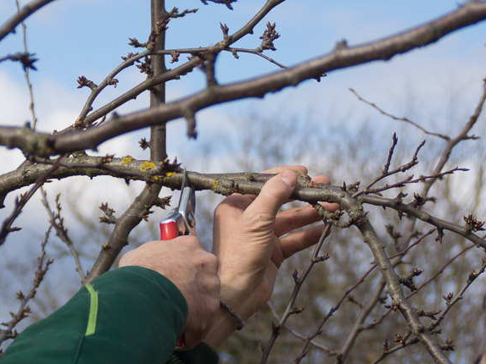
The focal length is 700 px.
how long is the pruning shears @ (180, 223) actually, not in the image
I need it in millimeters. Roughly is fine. 190 millimeters.
